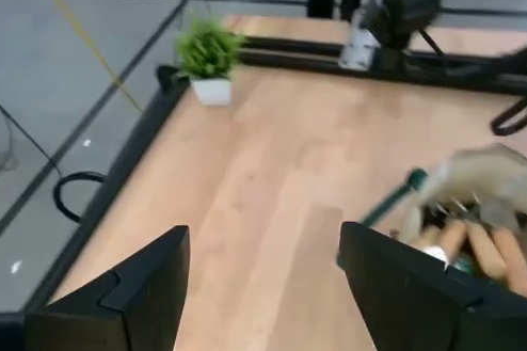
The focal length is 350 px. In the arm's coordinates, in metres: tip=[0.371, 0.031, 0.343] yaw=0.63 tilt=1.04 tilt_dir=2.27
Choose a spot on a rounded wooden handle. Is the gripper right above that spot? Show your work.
Rounded wooden handle: at (489, 258)
Spot straight below the gripper: below the image
Gap right in the image ≈ 0.185 m
Gap up in the image ≈ 0.073 m
Image right, in the arm's axes = (cos(yaw), sin(yaw)) = (cos(0.63), sin(0.63)) = (0.808, 0.589)
Image up, in the arm's axes = (-sin(yaw), cos(yaw)) = (-0.589, 0.808)
Move = gap right × image right + gap up × image up = 0.185 × (0.808, 0.589) + 0.073 × (-0.589, 0.808) = (0.106, 0.168) m
Goal = tip + move = (0.371, 0.031) + (0.106, 0.168) = (0.477, 0.199) m
Distance to move = √(0.106² + 0.168²) = 0.199 m
Lined up (within 0.02 m)? 0.199 ≥ 0.02, so no
